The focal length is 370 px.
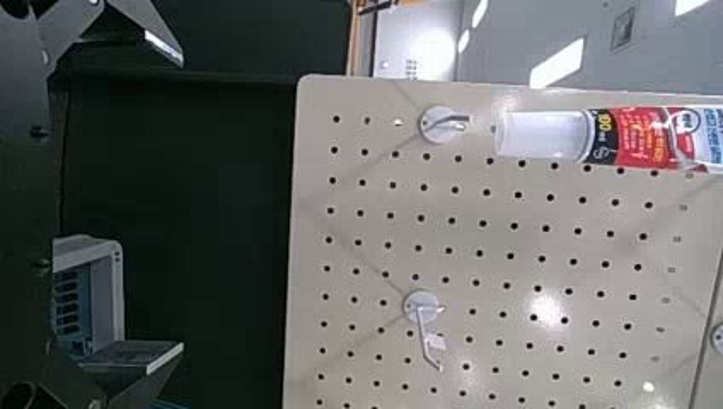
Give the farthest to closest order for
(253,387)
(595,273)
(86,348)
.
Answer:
(253,387)
(595,273)
(86,348)

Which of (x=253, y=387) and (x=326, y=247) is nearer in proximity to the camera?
(x=326, y=247)

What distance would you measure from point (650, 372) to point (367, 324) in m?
0.274

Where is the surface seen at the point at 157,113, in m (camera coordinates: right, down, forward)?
(-0.220, -0.102, 0.393)

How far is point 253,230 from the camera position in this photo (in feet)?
1.293

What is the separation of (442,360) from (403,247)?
0.396ft

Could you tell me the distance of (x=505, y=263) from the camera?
34.8 cm

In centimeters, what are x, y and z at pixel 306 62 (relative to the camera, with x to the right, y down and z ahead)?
(-6.7, -17.0, 42.7)

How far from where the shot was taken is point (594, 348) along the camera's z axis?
35.2 centimetres

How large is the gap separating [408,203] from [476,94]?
11.6 centimetres

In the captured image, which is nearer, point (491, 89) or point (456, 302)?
point (491, 89)

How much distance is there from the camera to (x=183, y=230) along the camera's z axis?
400mm

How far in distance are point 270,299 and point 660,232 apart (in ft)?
1.262

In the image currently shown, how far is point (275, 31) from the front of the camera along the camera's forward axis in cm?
42.4

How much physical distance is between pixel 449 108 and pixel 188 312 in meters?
0.345

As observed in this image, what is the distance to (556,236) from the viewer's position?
0.341m

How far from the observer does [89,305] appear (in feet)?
0.943

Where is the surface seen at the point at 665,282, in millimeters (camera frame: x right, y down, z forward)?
(279, 68, 340)

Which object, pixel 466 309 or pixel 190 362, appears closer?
pixel 466 309

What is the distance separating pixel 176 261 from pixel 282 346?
14.9cm

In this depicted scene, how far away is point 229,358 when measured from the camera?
40.4 centimetres

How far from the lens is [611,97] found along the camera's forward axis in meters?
0.324

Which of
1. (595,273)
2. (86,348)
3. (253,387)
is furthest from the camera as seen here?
(253,387)
